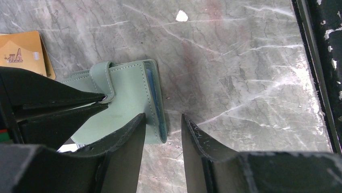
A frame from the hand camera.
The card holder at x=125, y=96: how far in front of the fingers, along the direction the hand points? Approx. 1.7 cm
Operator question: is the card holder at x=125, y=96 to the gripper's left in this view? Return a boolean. True
